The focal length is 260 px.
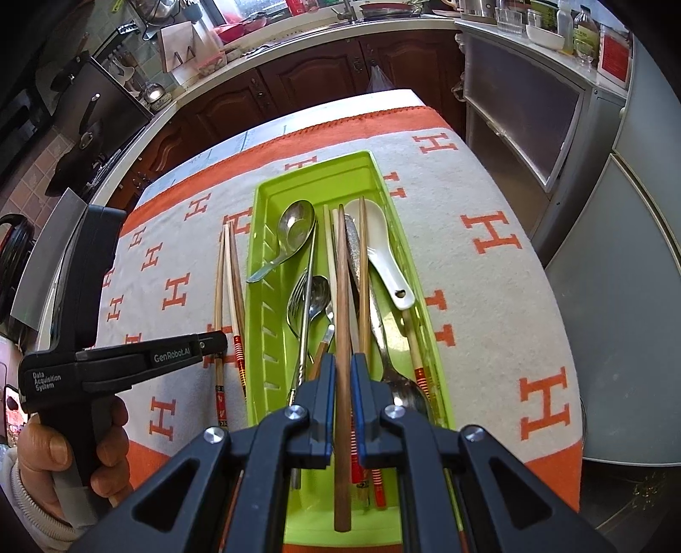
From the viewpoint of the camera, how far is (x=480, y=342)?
0.545 ft

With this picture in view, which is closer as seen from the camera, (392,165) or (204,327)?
(204,327)

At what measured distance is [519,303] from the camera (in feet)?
0.552

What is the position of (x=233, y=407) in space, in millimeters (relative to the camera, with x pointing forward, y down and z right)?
(192, 96, -91)

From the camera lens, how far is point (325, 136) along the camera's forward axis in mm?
330

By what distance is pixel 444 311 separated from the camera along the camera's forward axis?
18.4cm

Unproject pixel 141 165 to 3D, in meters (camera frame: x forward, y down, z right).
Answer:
(0.546, -0.391, -0.607)

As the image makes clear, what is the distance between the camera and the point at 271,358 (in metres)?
0.181

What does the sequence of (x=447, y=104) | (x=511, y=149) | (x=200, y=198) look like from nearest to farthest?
(x=200, y=198) → (x=511, y=149) → (x=447, y=104)

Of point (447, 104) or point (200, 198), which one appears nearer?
point (200, 198)

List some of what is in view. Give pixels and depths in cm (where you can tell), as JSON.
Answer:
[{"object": "green tray", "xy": [273, 255], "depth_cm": 22.2}, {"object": "dark wooden chopstick", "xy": [341, 298]}]

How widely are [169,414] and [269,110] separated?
1007mm

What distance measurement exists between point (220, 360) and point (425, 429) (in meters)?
0.198

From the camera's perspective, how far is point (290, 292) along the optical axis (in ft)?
0.728

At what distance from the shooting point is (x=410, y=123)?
300 mm

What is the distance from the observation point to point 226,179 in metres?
0.350

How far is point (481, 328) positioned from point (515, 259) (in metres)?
0.071

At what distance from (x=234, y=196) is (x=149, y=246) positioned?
0.183 metres
